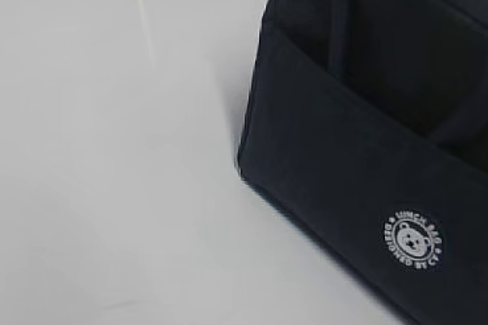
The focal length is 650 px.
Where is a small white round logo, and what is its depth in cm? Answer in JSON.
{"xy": [413, 238], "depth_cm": 34.9}
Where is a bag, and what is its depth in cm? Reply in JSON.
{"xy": [427, 127], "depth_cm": 31.9}
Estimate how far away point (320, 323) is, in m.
0.396
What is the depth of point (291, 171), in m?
0.420
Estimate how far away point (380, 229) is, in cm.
36.8
